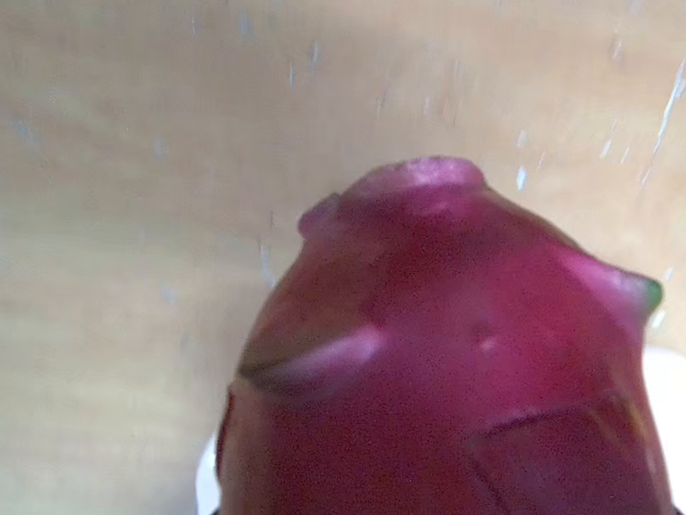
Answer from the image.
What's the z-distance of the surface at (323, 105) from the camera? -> 256 mm
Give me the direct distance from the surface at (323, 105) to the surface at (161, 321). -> 129 mm
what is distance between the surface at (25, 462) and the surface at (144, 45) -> 191 mm
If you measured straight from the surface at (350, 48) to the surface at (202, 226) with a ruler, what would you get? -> 117 mm
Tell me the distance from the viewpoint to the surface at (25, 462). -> 244 mm
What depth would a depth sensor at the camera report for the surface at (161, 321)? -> 249 mm
